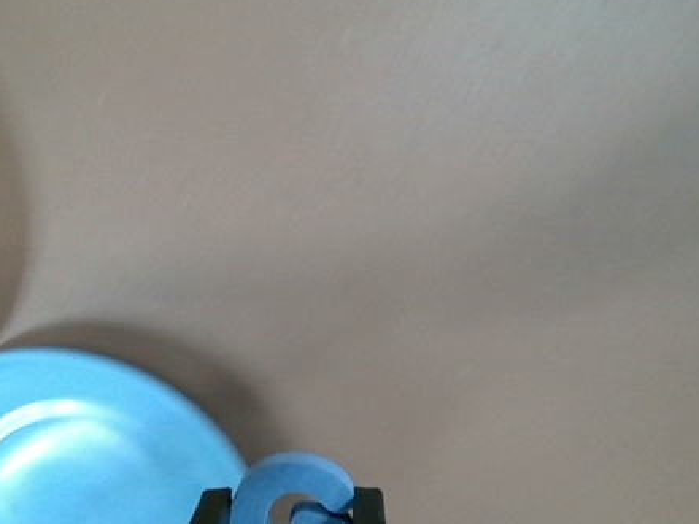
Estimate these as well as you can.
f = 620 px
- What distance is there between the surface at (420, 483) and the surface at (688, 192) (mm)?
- 176mm.
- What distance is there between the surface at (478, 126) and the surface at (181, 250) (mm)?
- 141mm.
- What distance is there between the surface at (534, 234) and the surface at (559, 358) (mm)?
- 58mm.
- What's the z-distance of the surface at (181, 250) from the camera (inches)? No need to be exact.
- 11in.
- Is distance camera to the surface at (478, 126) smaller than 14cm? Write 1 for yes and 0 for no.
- 0
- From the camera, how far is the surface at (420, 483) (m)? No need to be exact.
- 0.29m.
